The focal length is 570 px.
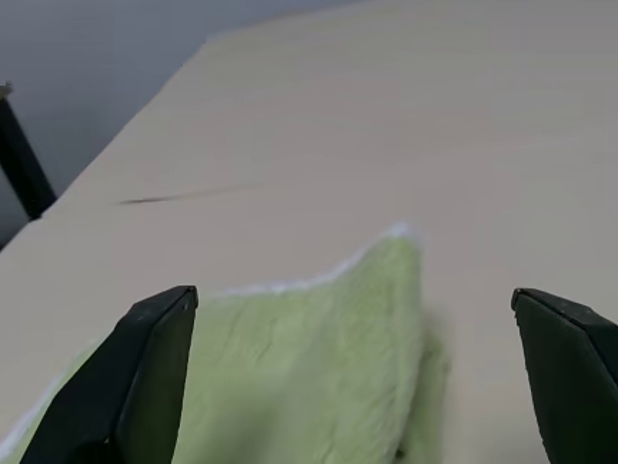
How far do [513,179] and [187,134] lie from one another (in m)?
0.334

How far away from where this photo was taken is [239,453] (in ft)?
0.666

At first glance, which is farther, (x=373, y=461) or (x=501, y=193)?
(x=501, y=193)

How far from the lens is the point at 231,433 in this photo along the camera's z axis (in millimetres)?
212

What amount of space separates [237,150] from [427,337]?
0.296 metres

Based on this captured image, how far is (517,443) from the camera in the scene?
18.2cm

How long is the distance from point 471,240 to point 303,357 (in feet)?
0.365

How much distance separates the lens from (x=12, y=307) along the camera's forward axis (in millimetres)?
341

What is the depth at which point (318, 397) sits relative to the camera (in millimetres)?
213

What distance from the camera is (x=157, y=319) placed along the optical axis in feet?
0.335

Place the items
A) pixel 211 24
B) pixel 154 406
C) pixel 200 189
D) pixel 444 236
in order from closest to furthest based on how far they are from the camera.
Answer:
pixel 154 406, pixel 444 236, pixel 200 189, pixel 211 24

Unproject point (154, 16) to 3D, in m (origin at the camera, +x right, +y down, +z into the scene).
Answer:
(-0.303, -0.423, 1.110)

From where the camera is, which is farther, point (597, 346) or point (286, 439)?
point (286, 439)

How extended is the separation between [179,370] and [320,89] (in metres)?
0.502

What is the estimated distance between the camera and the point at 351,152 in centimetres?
42.2

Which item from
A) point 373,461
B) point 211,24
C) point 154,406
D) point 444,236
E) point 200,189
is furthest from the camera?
point 211,24

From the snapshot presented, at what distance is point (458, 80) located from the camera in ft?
1.652

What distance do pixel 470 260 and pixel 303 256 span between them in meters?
0.090

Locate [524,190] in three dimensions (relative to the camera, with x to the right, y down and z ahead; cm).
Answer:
(12.1, -2.3, 31.7)

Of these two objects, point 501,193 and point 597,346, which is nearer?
point 597,346

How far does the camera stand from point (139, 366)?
0.089 m

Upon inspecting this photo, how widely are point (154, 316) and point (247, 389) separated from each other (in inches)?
5.36

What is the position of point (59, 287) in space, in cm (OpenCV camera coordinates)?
(-15.7, 3.5, 34.9)
